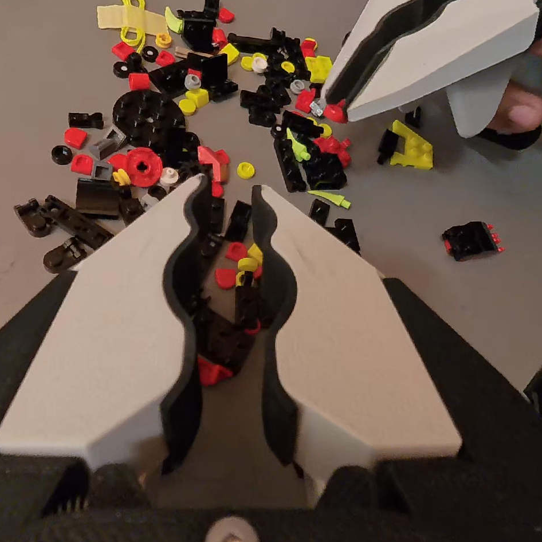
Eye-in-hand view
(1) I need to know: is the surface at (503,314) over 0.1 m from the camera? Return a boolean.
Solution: true
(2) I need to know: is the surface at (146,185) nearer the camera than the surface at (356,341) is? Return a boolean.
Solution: false
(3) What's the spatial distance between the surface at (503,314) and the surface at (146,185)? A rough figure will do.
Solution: 0.18 m
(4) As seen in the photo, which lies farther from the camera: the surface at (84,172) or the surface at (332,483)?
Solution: the surface at (84,172)
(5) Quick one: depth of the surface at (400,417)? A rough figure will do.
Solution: 0.07 m
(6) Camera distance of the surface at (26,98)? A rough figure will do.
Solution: 0.18 m
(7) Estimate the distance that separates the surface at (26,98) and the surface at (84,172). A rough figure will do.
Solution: 0.04 m
